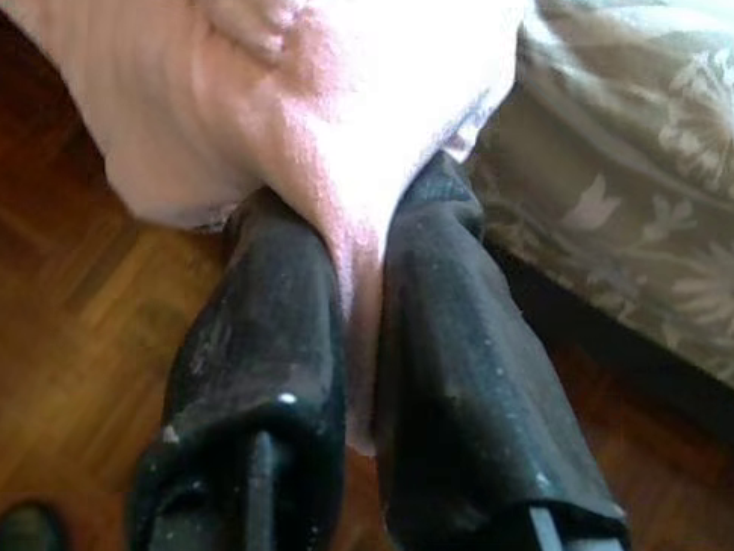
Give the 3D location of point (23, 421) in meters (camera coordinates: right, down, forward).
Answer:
(-0.388, 0.165, 0.655)

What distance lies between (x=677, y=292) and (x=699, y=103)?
156 mm

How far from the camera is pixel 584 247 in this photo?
0.459 metres

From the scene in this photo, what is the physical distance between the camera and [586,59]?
13.81 inches

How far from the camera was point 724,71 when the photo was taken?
0.340 m

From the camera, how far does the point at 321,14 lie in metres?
0.074

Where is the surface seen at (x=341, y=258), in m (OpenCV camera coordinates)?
(-0.003, -0.002, 0.067)

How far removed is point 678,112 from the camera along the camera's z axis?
35.1cm

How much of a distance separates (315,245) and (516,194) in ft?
1.301

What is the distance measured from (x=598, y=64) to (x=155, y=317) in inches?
21.23

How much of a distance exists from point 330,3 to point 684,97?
1.097 ft

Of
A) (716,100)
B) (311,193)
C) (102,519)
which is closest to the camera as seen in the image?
(311,193)

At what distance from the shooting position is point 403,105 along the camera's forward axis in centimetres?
7.6

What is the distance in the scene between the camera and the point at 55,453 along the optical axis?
2.133 feet

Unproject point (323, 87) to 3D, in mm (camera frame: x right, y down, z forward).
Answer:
(-5, -23, 73)

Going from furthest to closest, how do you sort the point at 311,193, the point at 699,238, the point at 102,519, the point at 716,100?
the point at 102,519
the point at 699,238
the point at 716,100
the point at 311,193

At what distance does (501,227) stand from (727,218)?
154 millimetres

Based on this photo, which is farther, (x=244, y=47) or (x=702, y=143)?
(x=702, y=143)

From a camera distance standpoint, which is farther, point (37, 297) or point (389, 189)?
point (37, 297)

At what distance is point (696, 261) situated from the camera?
1.409 ft

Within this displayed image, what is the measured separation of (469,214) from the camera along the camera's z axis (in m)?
0.073

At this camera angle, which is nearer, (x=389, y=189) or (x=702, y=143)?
(x=389, y=189)
